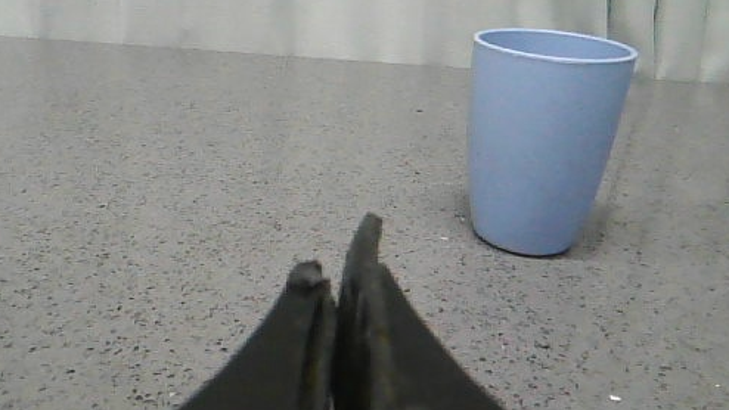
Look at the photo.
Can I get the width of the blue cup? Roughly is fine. 70 millimeters
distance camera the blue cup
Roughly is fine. 340 millimeters
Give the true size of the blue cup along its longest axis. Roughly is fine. 124 millimeters
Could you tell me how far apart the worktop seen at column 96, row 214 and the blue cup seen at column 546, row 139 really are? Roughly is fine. 234 millimeters
